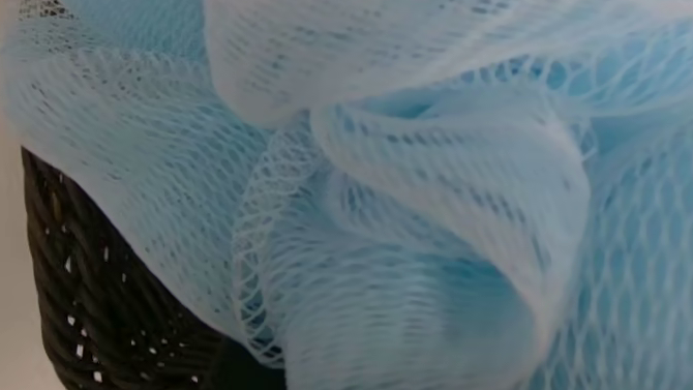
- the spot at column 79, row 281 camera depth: 177 millimeters
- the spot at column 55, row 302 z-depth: 176 millimeters
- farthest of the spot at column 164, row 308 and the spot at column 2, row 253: the spot at column 2, row 253
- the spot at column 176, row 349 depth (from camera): 191 millimeters
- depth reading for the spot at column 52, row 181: 176 millimeters
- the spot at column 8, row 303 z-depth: 279 millimeters
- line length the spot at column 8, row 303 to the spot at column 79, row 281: 123 millimeters
